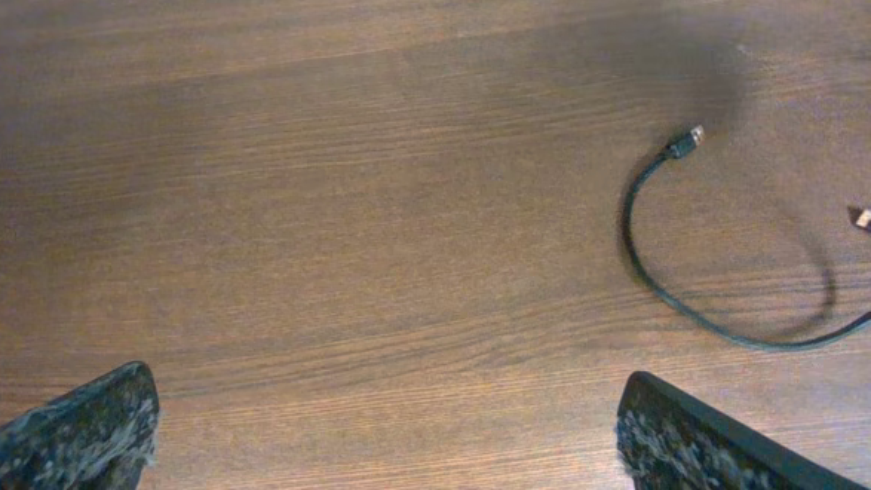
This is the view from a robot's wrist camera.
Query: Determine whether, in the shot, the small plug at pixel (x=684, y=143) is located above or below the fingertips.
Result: Above.
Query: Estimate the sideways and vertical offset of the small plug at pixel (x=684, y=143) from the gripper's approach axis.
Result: Right 8.9 inches, then down 1.4 inches.
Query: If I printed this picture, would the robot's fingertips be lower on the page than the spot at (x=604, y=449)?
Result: No.
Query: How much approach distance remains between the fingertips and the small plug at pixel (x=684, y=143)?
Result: 11.6 inches.
